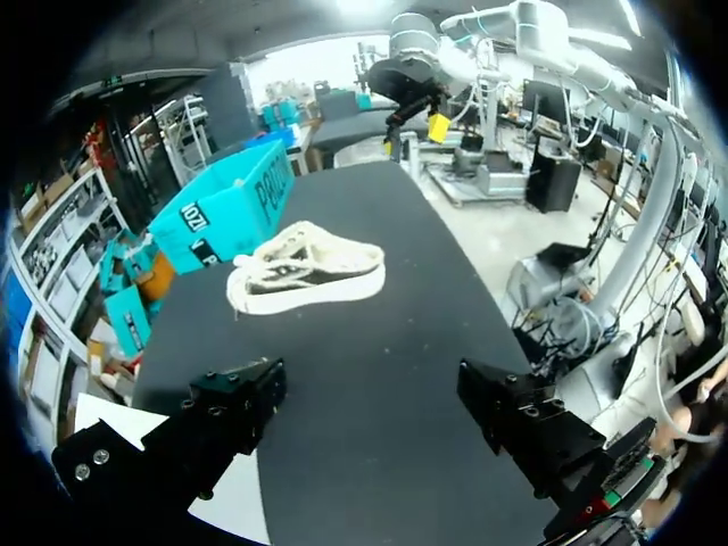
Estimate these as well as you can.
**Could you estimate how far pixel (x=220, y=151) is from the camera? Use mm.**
1225

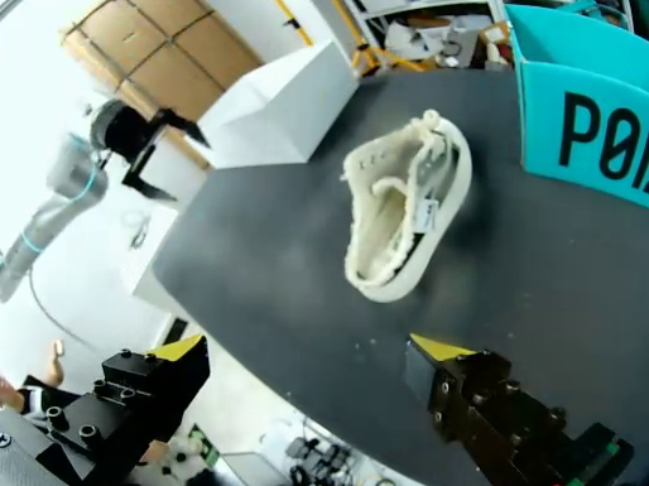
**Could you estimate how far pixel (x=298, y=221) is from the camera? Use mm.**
424

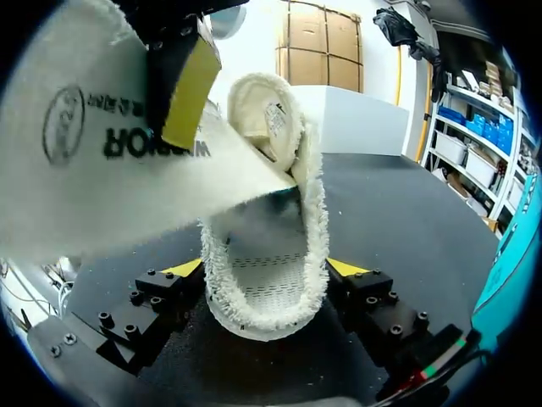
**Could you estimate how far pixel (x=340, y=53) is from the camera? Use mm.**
1058

